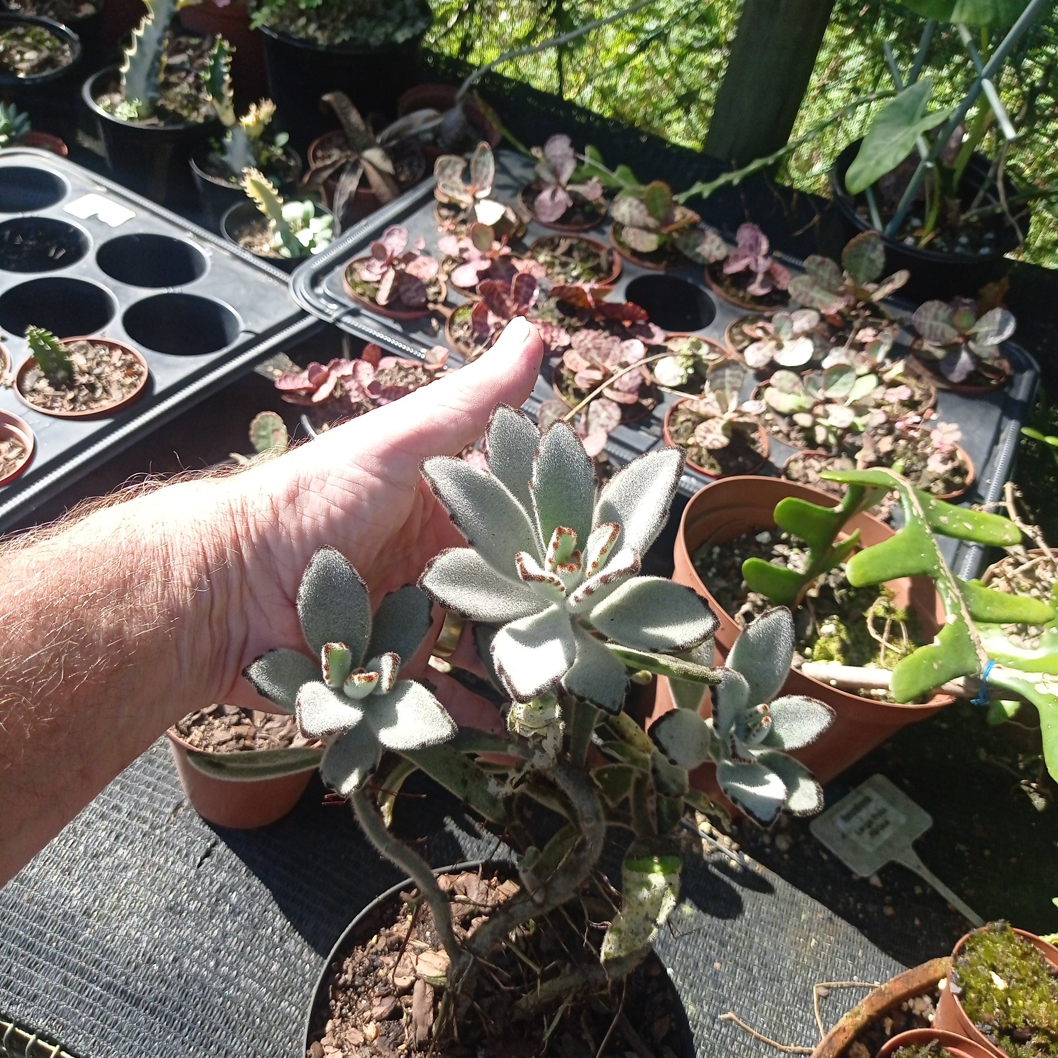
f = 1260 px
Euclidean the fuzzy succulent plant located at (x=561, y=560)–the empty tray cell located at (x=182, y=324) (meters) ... 0.380
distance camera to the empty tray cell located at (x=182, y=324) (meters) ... 0.655
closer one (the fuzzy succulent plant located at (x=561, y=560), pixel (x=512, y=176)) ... fuzzy succulent plant located at (x=561, y=560)
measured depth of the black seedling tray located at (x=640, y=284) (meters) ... 0.651
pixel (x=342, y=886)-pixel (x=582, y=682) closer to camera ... pixel (x=582, y=682)
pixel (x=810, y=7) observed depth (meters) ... 0.641
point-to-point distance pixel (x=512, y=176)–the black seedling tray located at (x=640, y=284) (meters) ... 0.107
